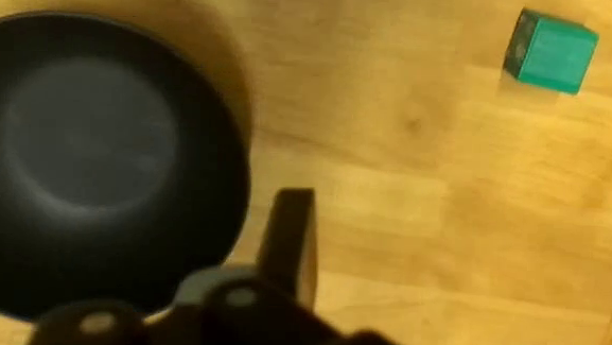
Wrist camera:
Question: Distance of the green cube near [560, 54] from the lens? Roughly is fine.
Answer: Approx. 426 mm

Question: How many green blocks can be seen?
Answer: There is one green block.

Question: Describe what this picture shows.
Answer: A close view from above of a wooden surface with a round black bowl on the left, a small green block at the upper right, and part of a dark gripper at the bottom.

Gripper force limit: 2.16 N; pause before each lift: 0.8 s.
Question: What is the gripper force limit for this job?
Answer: 2.16 N

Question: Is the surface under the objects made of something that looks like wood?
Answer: Yes, it looks like wood.

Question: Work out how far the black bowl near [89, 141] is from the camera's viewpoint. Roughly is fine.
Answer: Approx. 446 mm

